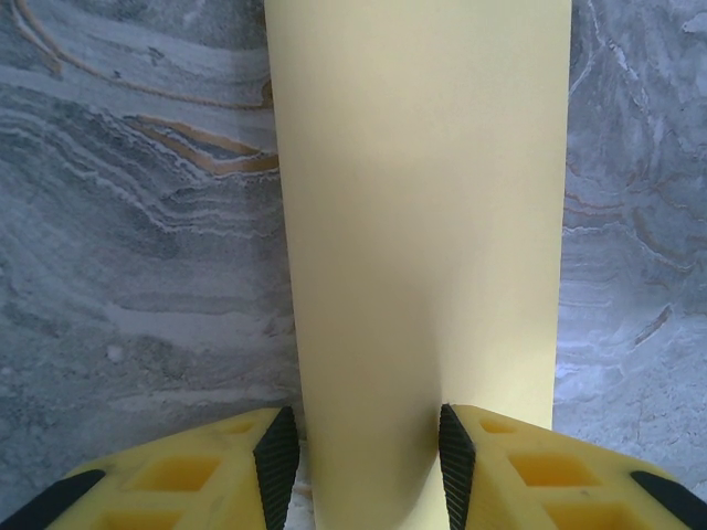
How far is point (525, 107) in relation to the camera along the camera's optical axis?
4.23 inches

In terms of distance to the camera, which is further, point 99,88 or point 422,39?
point 422,39

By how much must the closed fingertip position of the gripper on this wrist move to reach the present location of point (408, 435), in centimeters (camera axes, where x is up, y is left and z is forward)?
(-0.4, -1.0, 0.6)

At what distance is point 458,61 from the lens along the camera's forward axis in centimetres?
9.3

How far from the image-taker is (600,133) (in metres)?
0.128

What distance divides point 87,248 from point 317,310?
0.041 m

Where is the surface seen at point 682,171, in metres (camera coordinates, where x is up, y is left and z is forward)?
(0.034, -0.116, 0.154)

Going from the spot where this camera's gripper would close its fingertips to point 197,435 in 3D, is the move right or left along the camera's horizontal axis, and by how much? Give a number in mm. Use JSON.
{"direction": "left", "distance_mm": 29}

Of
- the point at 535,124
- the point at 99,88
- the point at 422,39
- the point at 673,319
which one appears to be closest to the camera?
the point at 99,88

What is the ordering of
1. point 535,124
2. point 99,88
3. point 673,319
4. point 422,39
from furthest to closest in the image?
point 673,319 > point 535,124 > point 422,39 > point 99,88

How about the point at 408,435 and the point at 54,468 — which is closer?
the point at 54,468

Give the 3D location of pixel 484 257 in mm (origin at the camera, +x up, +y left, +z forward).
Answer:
(2, -31, 106)

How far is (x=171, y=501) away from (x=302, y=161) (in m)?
0.057

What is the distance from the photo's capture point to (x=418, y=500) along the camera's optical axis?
0.347ft

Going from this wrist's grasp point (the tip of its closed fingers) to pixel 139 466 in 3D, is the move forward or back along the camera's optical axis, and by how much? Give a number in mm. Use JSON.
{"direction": "back", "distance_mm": 29}

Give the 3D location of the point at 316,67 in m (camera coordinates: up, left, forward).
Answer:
(0.036, 0.008, 0.078)

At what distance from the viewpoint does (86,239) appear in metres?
0.069

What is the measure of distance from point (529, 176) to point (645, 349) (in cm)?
9.9

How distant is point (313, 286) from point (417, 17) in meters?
0.058

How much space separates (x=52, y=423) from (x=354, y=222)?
0.062 meters

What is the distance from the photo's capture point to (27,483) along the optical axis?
71mm

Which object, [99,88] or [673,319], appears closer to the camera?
[99,88]

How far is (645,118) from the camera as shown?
5.42 inches

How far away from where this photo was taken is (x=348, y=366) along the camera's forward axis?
9.0 centimetres

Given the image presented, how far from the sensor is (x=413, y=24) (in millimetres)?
86

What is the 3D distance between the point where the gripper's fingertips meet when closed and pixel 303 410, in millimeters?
14

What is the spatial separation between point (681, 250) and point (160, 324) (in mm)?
181
